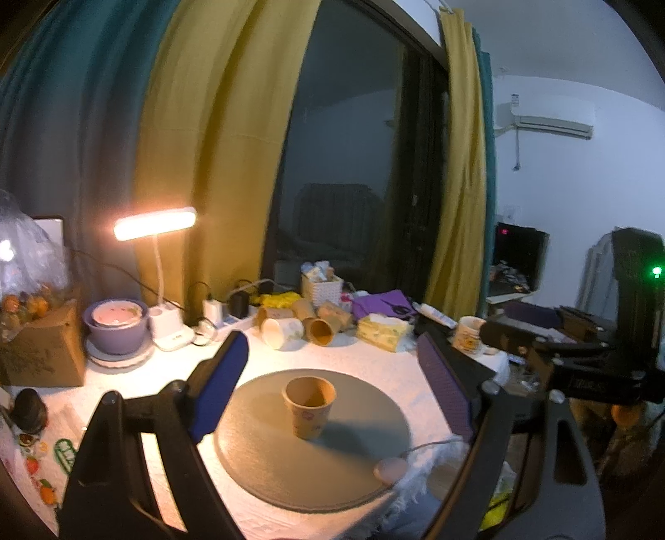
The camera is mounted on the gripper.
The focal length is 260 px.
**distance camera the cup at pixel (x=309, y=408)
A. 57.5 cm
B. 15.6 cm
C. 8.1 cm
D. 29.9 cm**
D.

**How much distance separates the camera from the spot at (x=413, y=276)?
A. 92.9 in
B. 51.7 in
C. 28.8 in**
B.

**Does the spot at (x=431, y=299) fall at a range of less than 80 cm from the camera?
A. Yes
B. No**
B.

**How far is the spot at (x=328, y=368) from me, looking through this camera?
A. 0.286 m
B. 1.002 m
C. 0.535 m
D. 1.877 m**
C.

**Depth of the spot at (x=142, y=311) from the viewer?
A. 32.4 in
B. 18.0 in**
B.

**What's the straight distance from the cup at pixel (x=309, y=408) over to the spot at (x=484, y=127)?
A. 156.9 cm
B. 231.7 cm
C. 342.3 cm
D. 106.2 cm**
A.

